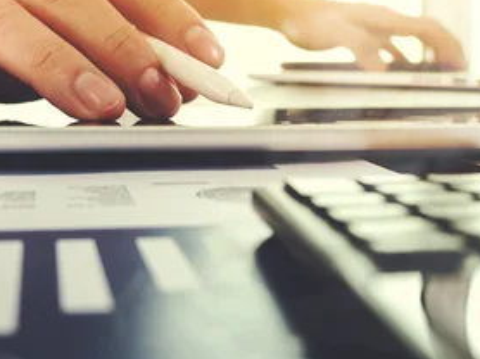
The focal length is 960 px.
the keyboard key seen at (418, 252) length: 19 millimetres.
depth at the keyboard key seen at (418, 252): 190 millimetres.
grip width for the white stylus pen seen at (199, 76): 10 millimetres.
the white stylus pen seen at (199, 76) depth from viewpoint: 366 millimetres.
